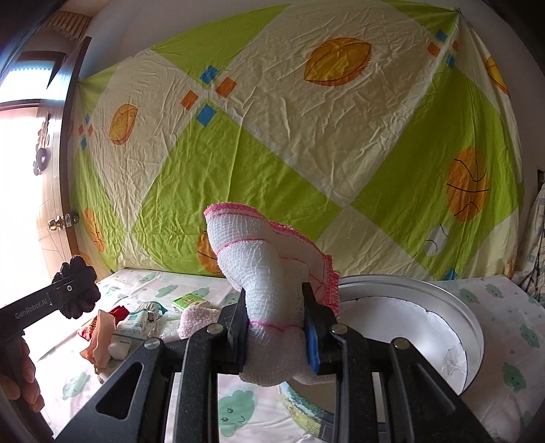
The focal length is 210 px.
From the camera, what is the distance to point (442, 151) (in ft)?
0.977

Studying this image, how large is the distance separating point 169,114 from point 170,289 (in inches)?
16.45

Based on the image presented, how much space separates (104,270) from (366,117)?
1015mm

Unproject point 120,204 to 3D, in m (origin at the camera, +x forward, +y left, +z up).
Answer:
(0.478, 0.443, 0.085)

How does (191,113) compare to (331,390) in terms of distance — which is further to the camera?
(191,113)

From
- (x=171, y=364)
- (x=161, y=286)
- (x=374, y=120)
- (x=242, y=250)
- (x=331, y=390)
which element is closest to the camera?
(x=171, y=364)

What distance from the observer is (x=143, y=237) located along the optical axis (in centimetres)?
49.1

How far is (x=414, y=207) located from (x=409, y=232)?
5.3 cm

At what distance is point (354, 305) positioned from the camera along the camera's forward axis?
32.9 centimetres

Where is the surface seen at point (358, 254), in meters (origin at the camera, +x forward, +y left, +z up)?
(0.410, -0.173, -0.042)

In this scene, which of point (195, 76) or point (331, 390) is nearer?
point (331, 390)

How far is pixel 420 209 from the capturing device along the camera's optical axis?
1.139 feet

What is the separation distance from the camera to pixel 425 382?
0.045 meters

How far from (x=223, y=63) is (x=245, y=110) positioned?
0.138m

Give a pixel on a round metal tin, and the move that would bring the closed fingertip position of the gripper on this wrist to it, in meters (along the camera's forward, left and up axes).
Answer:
(426,307), offset (0.134, -0.248, -0.083)

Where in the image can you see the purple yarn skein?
[82,300]

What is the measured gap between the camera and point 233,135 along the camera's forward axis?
364mm

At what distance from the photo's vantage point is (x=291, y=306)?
0.091 m

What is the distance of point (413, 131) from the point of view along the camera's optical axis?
291 millimetres
